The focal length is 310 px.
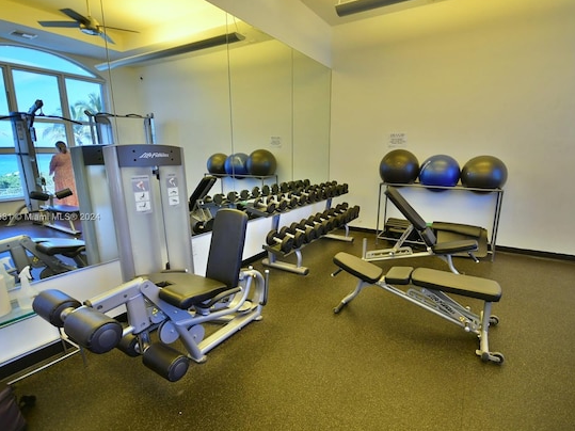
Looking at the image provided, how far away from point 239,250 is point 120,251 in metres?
0.68

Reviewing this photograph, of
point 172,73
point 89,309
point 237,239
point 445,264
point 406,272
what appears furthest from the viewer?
point 445,264

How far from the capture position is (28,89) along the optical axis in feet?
5.75

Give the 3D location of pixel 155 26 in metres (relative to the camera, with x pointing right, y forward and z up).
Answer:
(-1.02, 2.46, 1.46)

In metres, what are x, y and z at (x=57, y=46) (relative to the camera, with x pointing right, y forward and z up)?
(-1.32, 1.86, 0.97)

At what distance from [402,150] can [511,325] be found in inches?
92.7

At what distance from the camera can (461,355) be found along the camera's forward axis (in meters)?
1.78

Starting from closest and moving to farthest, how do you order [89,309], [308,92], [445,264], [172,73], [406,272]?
1. [89,309]
2. [406,272]
3. [172,73]
4. [445,264]
5. [308,92]

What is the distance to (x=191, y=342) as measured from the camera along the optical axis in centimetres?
175

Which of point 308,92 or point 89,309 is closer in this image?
point 89,309

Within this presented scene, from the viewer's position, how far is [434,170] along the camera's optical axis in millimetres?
3469

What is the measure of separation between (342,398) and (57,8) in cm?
265

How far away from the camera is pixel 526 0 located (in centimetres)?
310

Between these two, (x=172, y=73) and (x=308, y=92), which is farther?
(x=308, y=92)

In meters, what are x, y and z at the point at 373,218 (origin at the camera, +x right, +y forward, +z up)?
(1.28, 4.47, -0.04)

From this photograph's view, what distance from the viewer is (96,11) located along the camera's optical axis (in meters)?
2.02

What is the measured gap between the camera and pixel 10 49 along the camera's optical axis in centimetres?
170

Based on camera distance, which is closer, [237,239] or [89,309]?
[89,309]

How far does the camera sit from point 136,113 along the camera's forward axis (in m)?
2.37

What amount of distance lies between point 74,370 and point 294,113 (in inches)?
141

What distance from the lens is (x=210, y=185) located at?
310 cm

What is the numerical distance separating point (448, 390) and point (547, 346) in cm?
88

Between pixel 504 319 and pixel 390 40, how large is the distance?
3.50m
